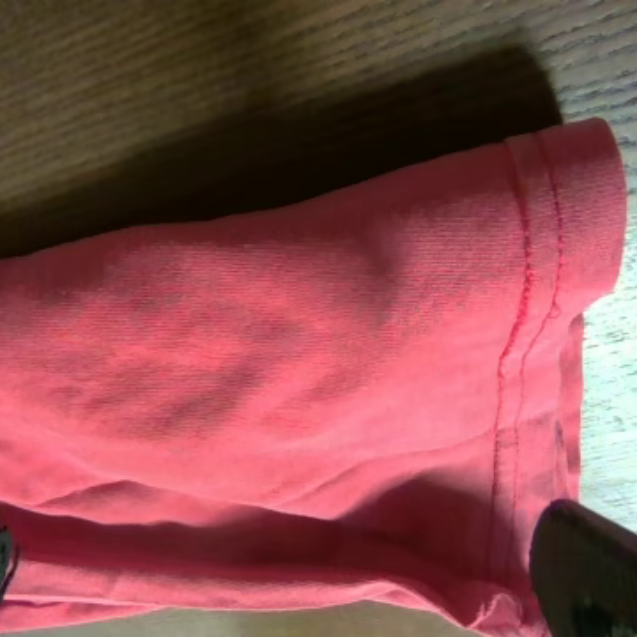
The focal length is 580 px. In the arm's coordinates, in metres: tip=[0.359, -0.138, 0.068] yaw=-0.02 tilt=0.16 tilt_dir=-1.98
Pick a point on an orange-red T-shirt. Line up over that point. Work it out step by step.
Orange-red T-shirt: at (236, 390)
Spot straight below the gripper: (280, 359)
Gap right in the picture ≈ -0.011 m
Gap up in the picture ≈ -0.010 m
Picture right, in the arm's axes = (cos(yaw), sin(yaw)) = (cos(-0.02), sin(-0.02)) = (1.000, -0.020)
Picture up, in the arm's axes = (-sin(yaw), cos(yaw)) = (0.020, 1.000)
Move = gap right × picture right + gap up × picture up = -0.011 × (1.000, -0.020) + (-0.010) × (0.020, 1.000) = (-0.011, -0.010) m
New position = tip + move = (0.359, -0.138) + (-0.011, -0.010) = (0.348, -0.148) m
Distance to move = √((-0.011)² + (-0.010)²) = 0.015 m
Already lined up (within 0.02 m)? 0.015 < 0.02, so yes
